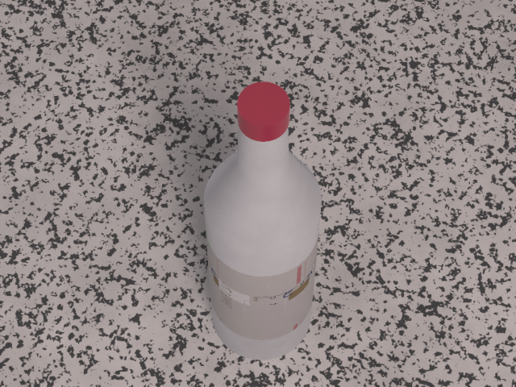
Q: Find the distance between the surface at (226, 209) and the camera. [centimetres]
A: 82.4
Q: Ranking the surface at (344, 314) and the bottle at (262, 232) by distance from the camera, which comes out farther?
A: surface at (344, 314)
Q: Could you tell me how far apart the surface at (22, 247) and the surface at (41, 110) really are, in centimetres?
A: 12.7
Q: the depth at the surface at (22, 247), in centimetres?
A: 104.2
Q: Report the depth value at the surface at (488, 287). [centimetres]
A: 102.6
